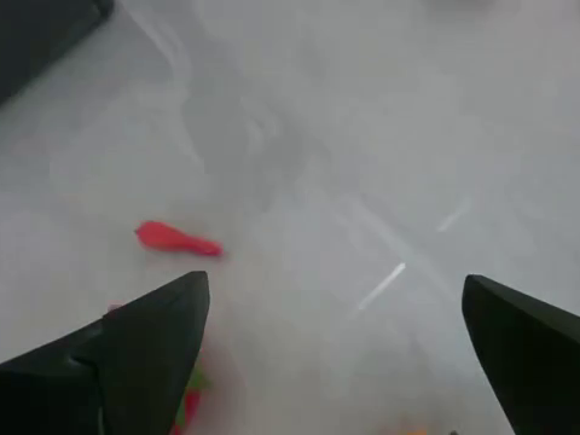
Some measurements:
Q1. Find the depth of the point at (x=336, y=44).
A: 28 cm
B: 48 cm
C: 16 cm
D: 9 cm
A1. A

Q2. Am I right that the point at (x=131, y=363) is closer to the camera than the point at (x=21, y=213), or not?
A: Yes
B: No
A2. A

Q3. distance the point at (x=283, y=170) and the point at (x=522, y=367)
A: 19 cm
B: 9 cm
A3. A

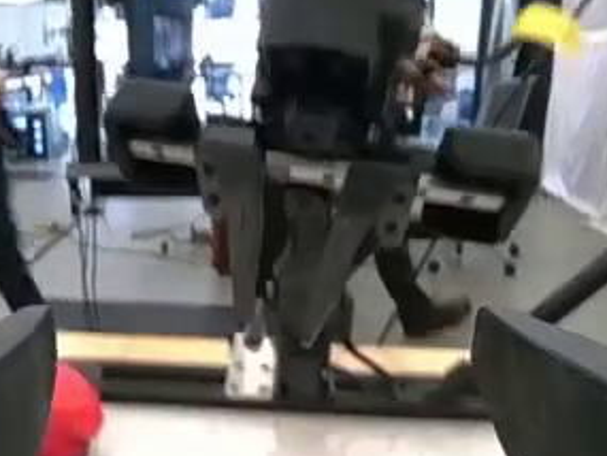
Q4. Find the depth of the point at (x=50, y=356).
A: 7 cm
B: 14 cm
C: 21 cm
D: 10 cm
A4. D

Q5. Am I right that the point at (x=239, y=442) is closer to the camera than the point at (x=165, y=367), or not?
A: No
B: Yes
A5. B

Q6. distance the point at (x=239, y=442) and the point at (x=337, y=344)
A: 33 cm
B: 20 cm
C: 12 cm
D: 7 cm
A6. B

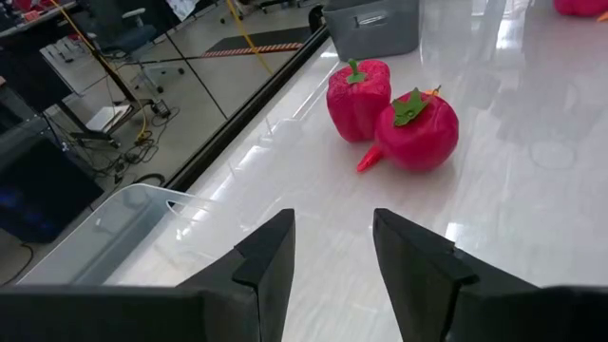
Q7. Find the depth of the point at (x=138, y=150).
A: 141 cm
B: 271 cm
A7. B

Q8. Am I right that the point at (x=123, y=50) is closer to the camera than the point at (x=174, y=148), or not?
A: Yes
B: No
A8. B

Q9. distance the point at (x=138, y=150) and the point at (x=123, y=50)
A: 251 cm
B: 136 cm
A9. B

